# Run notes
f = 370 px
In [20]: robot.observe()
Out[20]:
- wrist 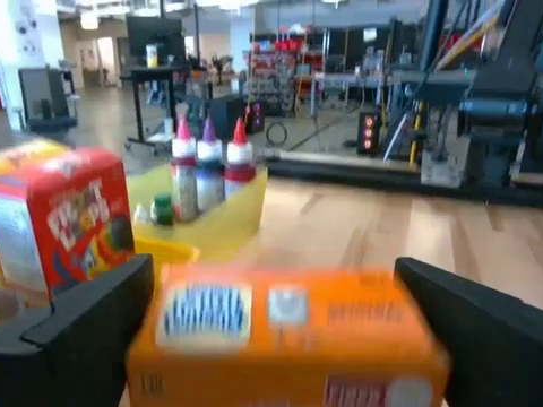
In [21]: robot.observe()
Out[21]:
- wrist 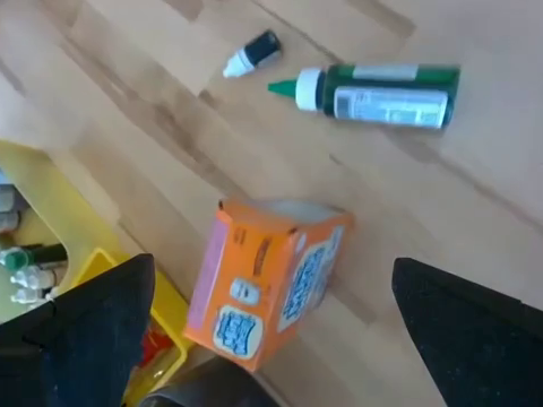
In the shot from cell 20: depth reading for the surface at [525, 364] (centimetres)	6.7
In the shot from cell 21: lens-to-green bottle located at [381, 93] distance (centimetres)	22.4
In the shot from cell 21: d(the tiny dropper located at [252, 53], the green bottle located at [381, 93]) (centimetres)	10.3
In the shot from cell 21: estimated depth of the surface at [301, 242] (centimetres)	16.6
